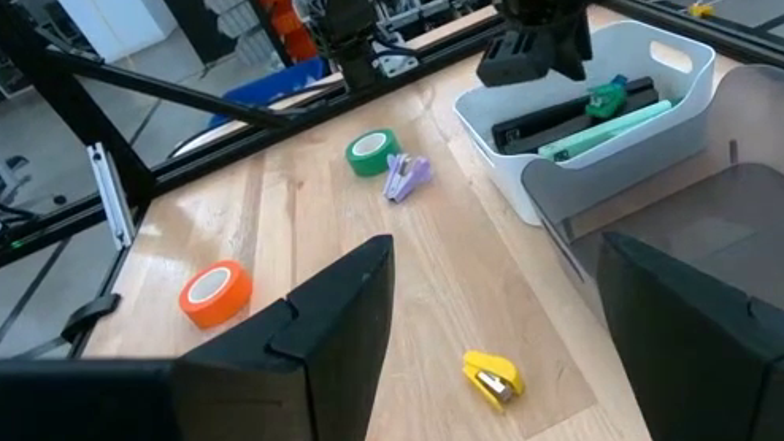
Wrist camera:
[request] Moving forward 3 inches along where it's aimed, does the hand stay short of the little yellow stapler? Return JSON.
[reply] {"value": true}
